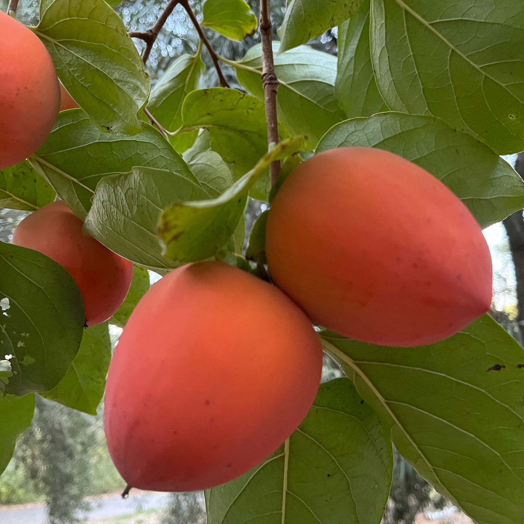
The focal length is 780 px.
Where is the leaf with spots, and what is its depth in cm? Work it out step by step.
Pixel: (95, 157)
Edges: (32, 164), (175, 151)
Apparent size = sqrt((175 - 32)**2 + (164 - 151)**2) = 144 px
Real size ~ 6.5 cm
Distance = focal length * real size / apparent size = 780 * 6.5 / 144 = 35.2 cm
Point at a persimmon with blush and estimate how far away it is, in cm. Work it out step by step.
Pixel: (207, 379)
Edges: (129, 485), (273, 287)
Apparent size = sqrt((273 - 129)**2 + (485 - 287)**2) = 245 px
Real size ~ 7.8 cm
Distance = focal length * real size / apparent size = 780 * 7.8 / 245 = 24.8 cm
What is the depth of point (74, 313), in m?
0.345
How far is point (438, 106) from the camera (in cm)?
34.9
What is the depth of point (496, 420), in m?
0.314
